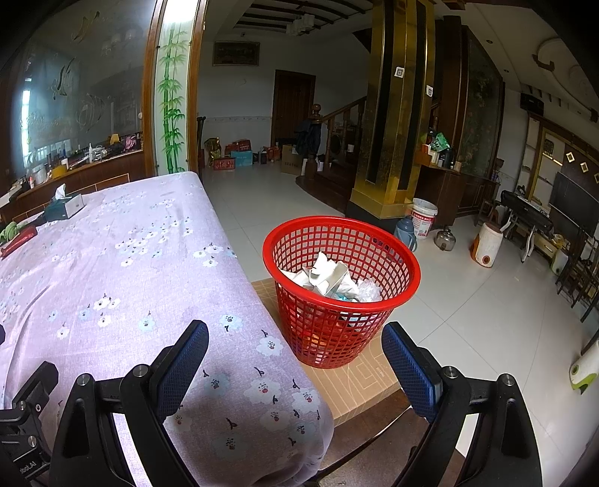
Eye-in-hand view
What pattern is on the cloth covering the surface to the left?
Small flowers

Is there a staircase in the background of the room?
Yes, there is a staircase with a wooden railing at the back.

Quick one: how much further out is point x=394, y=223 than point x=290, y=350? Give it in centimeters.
178cm.

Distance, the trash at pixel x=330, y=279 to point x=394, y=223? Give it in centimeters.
199cm.

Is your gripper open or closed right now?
My gripper is open, with its two fingers spread well apart.

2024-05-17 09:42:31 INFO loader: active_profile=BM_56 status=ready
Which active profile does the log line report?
BM_56

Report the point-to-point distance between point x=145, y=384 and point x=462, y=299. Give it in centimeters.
192cm.

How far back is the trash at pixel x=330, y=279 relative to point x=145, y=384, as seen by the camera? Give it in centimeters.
18cm.

